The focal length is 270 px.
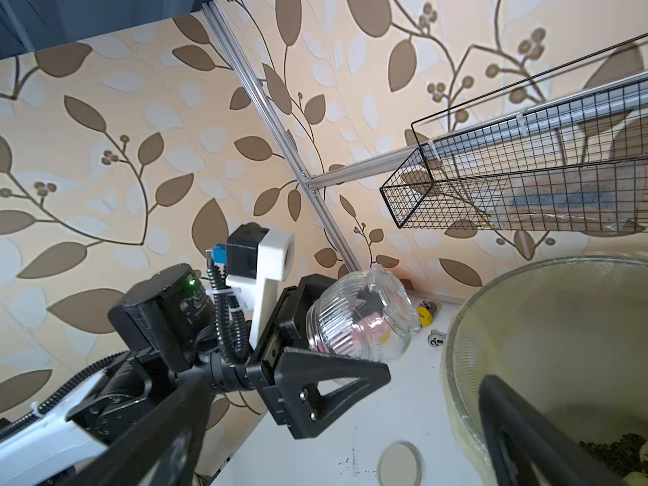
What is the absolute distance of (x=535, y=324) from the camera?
36.5 cm

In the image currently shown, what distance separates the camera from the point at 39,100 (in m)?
0.61

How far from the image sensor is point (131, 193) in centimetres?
70.2

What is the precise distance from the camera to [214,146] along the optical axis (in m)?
0.80

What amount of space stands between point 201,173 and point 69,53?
13.37 inches

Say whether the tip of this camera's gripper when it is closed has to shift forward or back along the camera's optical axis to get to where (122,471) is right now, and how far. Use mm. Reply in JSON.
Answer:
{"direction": "back", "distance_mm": 33}

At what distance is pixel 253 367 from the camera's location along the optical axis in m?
0.22

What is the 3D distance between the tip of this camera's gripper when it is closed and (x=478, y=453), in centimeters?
22.1

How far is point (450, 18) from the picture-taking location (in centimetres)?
41.1

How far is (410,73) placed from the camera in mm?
503

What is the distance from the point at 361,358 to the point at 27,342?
77.7cm

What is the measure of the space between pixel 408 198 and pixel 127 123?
0.71 m

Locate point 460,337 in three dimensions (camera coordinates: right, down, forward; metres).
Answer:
(0.172, 0.111, 0.333)

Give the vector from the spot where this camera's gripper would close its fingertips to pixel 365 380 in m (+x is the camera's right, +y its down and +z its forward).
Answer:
(0.027, 0.052, 0.119)

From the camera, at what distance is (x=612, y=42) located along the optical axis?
0.30 m

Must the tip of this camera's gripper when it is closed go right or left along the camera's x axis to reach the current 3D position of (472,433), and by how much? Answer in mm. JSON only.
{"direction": "right", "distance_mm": 129}

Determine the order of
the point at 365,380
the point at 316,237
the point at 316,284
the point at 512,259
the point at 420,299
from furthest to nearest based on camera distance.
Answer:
the point at 316,237 → the point at 420,299 → the point at 512,259 → the point at 316,284 → the point at 365,380

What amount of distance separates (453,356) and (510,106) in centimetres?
37.5

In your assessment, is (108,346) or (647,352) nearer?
(647,352)

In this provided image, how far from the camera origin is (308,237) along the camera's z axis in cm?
98.2

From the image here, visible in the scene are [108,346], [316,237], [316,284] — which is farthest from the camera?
[316,237]

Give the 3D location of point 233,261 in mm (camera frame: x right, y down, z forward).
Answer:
(-71, 13, 223)

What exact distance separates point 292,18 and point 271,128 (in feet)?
1.01

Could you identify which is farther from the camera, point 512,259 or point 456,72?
point 512,259

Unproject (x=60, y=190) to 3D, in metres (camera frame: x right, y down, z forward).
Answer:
(-0.576, -0.109, 0.635)

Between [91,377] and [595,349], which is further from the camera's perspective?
[595,349]

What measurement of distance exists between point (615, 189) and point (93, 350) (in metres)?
0.99
